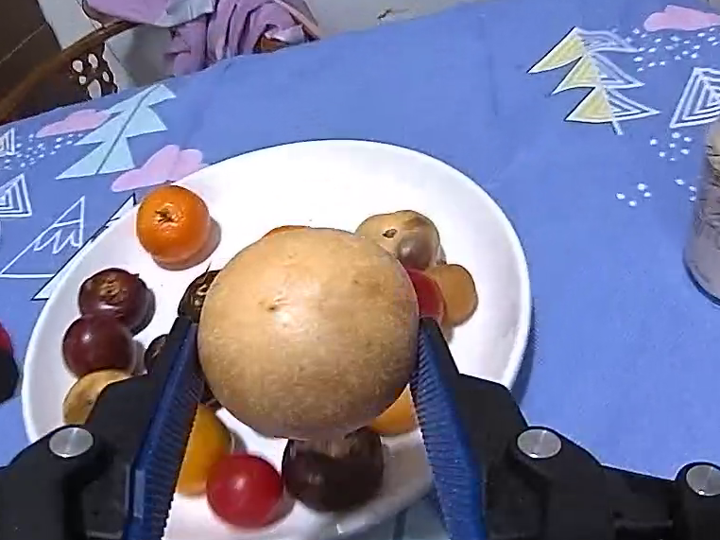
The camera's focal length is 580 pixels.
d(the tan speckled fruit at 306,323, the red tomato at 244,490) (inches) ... 5.0
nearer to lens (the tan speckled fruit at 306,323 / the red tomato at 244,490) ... tan speckled fruit
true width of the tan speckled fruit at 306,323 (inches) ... 1.7
